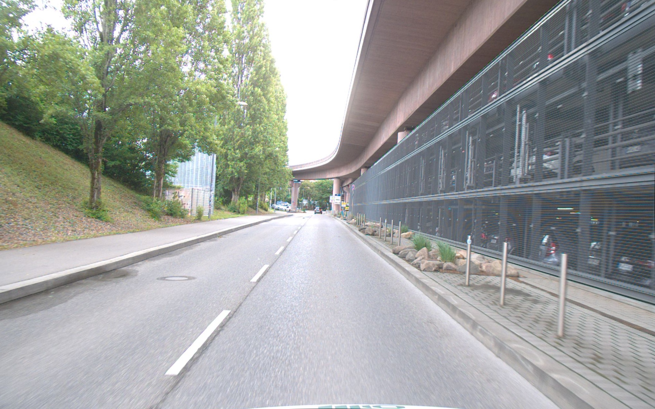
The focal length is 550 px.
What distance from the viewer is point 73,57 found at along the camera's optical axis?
14.4m

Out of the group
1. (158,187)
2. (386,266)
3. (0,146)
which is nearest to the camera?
(386,266)

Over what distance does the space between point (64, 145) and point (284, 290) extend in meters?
27.3

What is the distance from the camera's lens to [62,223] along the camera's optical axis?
21.0 meters

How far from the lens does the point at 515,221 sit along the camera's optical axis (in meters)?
15.1

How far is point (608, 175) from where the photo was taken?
32.8 feet

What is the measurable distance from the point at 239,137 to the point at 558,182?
170 ft

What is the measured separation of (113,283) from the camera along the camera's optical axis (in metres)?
10.3

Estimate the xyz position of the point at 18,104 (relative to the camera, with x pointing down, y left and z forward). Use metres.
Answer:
(-5.00, 17.10, 30.00)

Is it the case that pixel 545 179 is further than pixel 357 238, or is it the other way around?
pixel 357 238

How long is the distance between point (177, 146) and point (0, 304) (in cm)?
3182

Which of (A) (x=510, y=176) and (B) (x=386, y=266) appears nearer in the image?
(B) (x=386, y=266)

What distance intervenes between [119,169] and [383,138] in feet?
93.5

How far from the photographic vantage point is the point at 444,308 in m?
8.55

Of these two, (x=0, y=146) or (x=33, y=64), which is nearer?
(x=33, y=64)

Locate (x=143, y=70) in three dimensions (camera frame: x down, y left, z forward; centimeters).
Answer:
(-531, 804, 2341)

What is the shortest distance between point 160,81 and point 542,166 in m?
16.0

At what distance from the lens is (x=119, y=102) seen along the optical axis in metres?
24.6

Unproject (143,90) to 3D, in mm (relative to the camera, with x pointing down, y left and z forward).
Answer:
(-4577, 8167, 23806)

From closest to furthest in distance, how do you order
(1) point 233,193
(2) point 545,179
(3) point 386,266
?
(2) point 545,179, (3) point 386,266, (1) point 233,193

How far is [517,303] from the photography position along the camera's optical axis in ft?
27.3

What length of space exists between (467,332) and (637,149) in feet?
15.4

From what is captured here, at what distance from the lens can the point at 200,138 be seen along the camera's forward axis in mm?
32428
